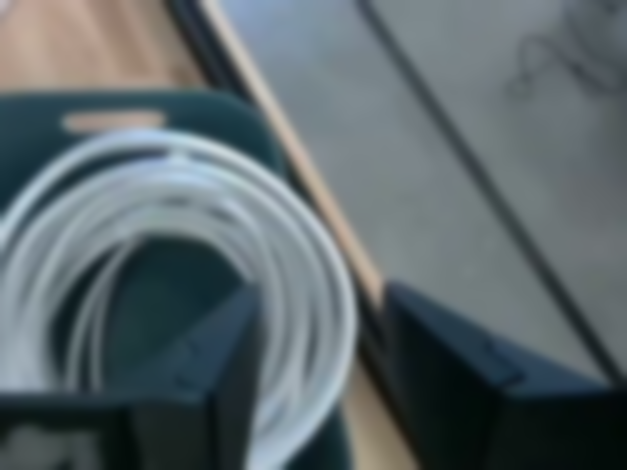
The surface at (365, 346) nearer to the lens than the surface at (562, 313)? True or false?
True
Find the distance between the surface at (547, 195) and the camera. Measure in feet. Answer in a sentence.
It's about 5.5 ft away.
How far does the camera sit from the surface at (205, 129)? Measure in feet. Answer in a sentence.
I'd estimate 0.7 ft.
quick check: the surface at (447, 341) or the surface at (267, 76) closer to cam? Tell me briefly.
The surface at (447, 341), I think.
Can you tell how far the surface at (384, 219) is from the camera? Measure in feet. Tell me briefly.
Maybe 4.5 ft.
